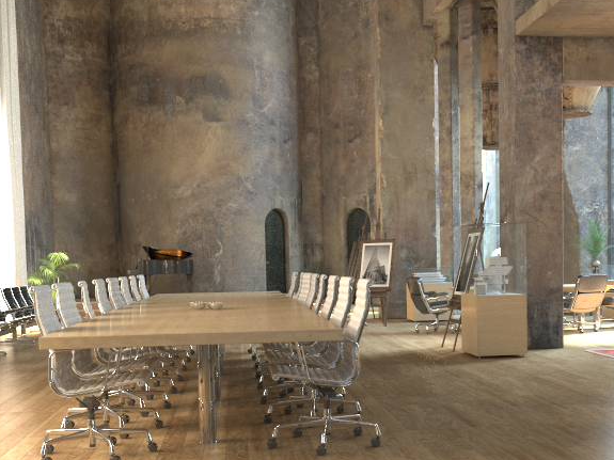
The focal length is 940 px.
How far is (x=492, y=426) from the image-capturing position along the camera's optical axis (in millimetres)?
6159

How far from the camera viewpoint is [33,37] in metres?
23.3

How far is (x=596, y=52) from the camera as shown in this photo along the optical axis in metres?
11.7

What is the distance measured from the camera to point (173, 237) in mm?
24716

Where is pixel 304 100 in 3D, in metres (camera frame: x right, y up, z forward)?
(-0.03, 3.57, 26.90)

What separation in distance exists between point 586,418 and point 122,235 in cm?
2084

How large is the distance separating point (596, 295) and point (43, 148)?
48.9ft

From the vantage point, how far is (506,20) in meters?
11.9

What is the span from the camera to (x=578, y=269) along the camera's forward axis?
59.8 feet

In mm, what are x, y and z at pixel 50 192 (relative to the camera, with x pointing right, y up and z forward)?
(-6403, 888, 24441)

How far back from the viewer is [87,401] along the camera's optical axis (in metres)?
5.56

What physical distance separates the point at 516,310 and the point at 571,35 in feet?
11.6

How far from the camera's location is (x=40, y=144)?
23.4 metres

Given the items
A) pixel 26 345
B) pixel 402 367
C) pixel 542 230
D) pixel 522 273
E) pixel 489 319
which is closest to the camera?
pixel 402 367

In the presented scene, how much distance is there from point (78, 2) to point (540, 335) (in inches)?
702

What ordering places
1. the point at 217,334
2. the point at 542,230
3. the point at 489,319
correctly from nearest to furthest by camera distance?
the point at 217,334 → the point at 489,319 → the point at 542,230

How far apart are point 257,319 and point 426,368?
3.94m

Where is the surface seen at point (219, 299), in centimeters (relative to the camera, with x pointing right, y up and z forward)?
(-93, -75, 1008)

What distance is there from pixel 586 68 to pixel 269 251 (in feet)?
48.3

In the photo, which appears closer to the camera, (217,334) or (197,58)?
(217,334)

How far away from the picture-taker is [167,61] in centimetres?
2488

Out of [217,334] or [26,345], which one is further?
[26,345]
